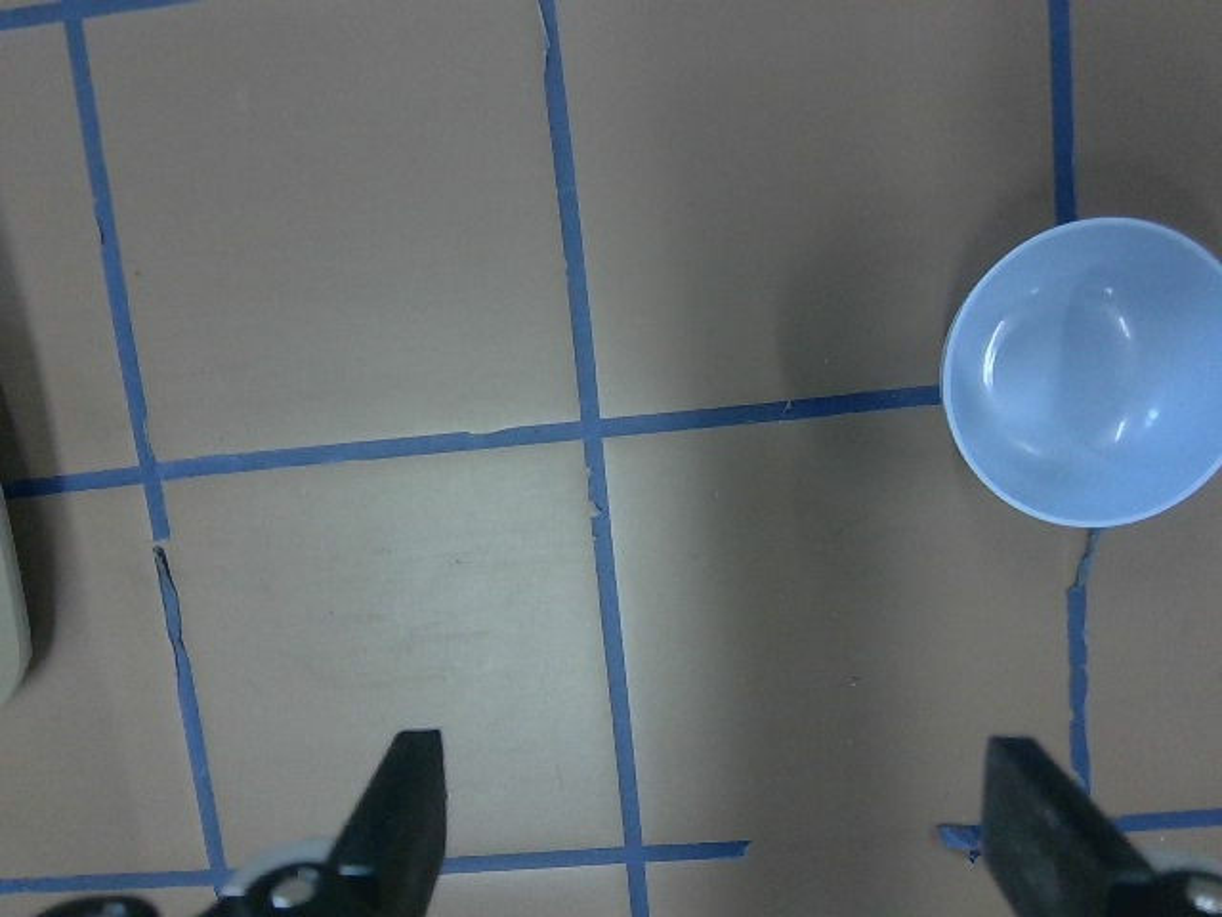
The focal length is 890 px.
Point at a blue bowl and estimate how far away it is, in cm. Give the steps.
Position in the image: (1083, 348)
Edges: (1081, 222), (1081, 526)
Apparent span = 526 - 222 = 304 px
True span: about 13.3 cm
Distance = focal length * true span / apparent span = 890 * 13.3 / 304 = 38.9 cm
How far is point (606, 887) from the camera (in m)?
0.50
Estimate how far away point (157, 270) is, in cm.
46.5
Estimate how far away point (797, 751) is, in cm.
48.0
